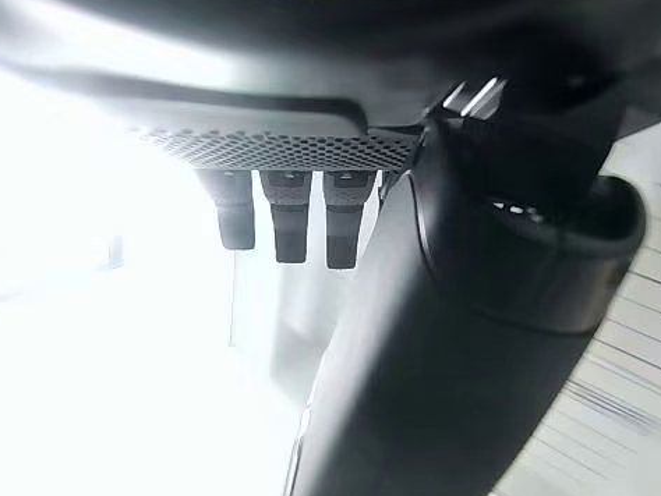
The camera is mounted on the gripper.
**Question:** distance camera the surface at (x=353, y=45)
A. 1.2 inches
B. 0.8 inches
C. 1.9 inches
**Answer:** C.

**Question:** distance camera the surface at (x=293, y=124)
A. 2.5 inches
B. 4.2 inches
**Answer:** A.

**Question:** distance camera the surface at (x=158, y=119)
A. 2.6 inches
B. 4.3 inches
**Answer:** A.

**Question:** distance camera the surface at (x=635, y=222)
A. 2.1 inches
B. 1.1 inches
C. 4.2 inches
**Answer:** A.

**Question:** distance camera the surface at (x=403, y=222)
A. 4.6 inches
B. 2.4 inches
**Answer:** B.

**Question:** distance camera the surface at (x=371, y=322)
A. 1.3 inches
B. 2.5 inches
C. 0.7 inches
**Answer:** B.

